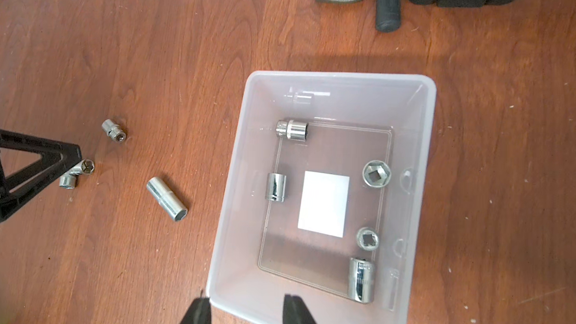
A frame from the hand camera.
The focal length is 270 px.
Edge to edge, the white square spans 4 cm.
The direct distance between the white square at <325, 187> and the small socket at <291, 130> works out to 5 cm.
